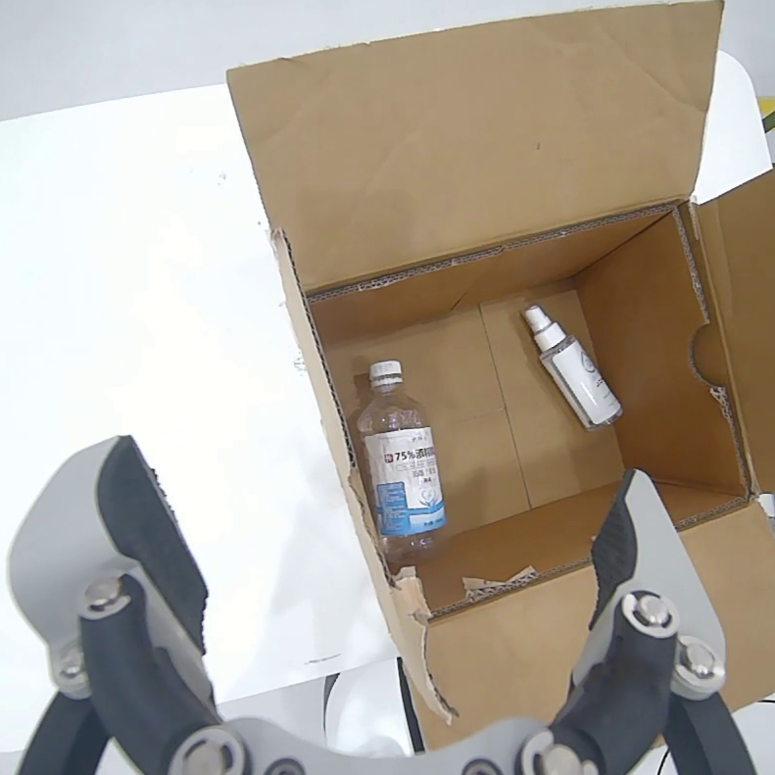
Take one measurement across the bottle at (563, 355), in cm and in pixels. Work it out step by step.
Real size ≈ 14.1 cm
Edges: (530, 305), (608, 423)
Size in pixels = √((608 - 530)² + (423 - 305)²) = 141 px
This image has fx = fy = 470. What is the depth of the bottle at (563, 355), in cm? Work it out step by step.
Distance from the camera = focal length · real size / size in pixels = 470 · 14.1 / 141 = 47.0 cm
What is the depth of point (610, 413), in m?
0.464
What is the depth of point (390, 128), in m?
0.261
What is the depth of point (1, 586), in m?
0.426
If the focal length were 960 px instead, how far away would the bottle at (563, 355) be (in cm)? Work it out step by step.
Distance from the camera = focal length · real size / size in pixels = 960 · 14.1 / 141 = 96.0 cm
